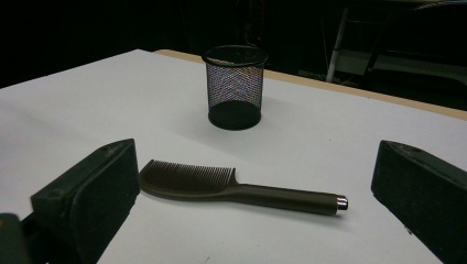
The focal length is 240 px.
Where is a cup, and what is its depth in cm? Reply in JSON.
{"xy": [237, 67], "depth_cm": 29.3}
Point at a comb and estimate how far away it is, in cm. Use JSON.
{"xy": [171, 180], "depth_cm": 25.9}
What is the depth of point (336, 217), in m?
0.226
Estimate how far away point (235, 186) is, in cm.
24.2
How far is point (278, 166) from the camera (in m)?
0.285
